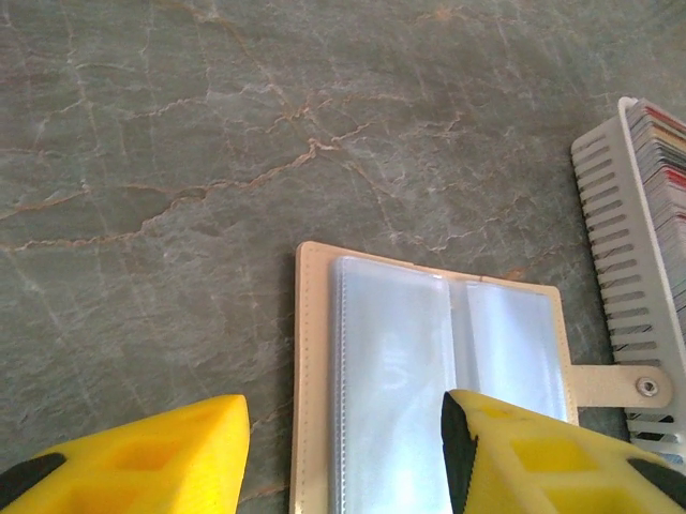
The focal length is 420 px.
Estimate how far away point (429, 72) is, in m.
0.239
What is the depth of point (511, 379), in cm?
19.4
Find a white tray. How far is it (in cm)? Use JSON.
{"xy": [611, 214], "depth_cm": 26.2}
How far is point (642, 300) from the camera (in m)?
0.239
